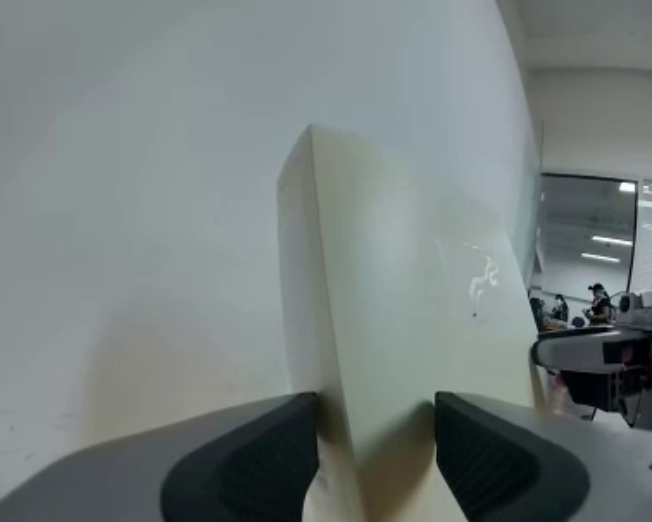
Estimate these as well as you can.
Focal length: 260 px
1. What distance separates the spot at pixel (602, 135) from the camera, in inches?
58.3 in
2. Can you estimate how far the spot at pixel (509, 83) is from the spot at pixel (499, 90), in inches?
11.0 in
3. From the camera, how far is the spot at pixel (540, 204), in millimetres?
1948 mm
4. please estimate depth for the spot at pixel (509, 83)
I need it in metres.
1.016 m
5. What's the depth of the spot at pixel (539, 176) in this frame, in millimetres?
1876 mm
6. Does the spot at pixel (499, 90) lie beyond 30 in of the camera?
yes
